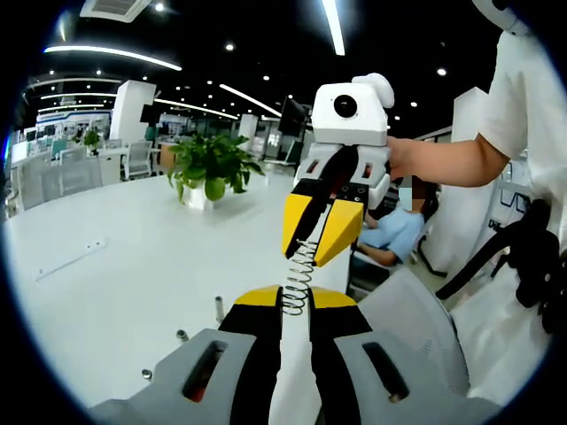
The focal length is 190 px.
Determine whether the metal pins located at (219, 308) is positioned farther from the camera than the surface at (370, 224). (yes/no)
no
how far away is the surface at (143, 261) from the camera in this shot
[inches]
12.5 inches from the camera.
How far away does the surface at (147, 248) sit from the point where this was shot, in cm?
Estimated at 36.4 centimeters.
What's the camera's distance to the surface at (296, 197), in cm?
14.5 centimeters, roughly.
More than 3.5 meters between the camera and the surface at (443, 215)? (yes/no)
no
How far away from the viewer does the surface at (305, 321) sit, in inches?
Approximately 11.7 inches.
